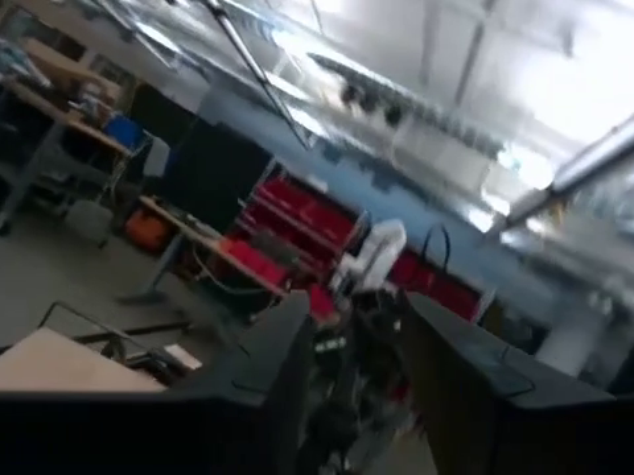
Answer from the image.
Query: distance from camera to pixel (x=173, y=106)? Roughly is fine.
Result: 475 cm
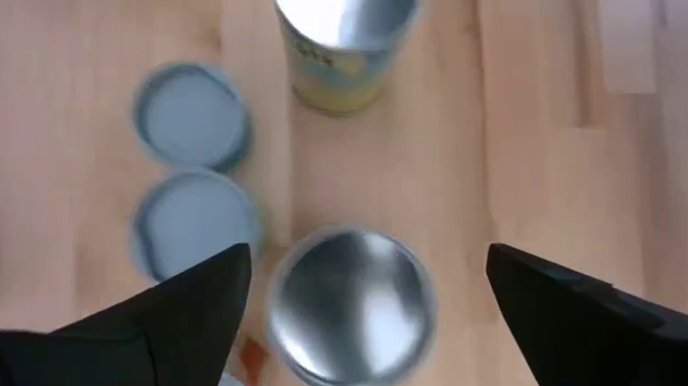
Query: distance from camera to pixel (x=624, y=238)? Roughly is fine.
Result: 25 cm
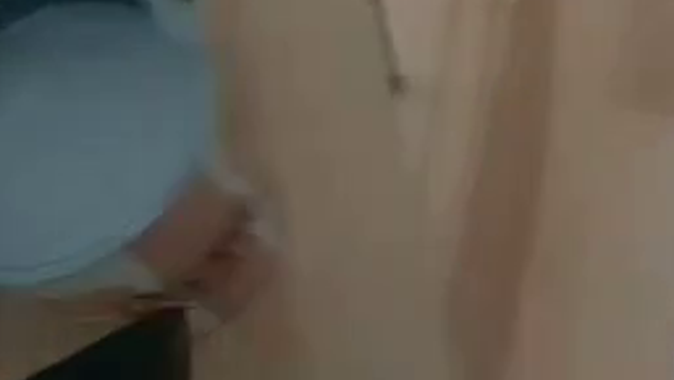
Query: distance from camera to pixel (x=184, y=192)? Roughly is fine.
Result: 15 cm
